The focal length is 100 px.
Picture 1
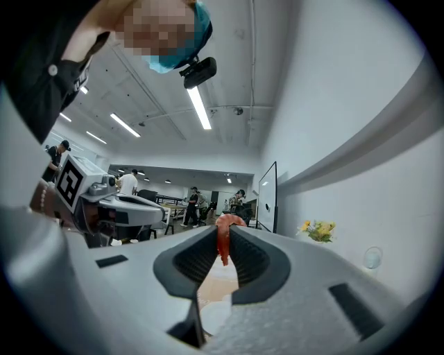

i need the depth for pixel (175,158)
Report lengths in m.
Measured from the camera, pixel (175,158) is 3.9 m away.
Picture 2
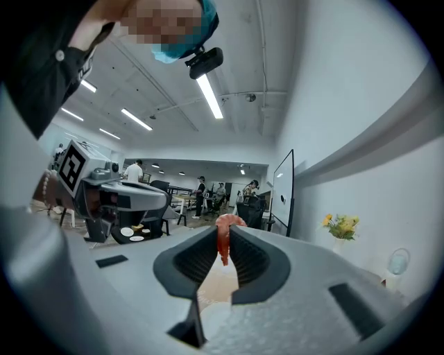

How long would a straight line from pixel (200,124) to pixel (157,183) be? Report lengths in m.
A string stretched from pixel (200,124) to pixel (157,183) would measure 3.0 m.
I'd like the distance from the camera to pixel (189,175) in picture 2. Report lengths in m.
Measured from the camera, pixel (189,175) in picture 2 is 5.6 m away.
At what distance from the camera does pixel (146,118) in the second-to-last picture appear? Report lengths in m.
Pixel (146,118) in the second-to-last picture has a depth from the camera of 3.1 m.
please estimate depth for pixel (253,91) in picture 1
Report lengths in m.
Pixel (253,91) in picture 1 appears at a camera distance of 1.6 m.
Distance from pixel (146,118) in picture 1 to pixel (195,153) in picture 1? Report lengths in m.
The actual distance between pixel (195,153) in picture 1 and pixel (146,118) in picture 1 is close to 2.3 m.
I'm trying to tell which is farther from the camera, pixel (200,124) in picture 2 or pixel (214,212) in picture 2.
Checking pixel (200,124) in picture 2 against pixel (214,212) in picture 2, the farther from the camera turns out to be pixel (214,212) in picture 2.
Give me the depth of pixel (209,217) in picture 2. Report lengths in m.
The depth of pixel (209,217) in picture 2 is 4.4 m.
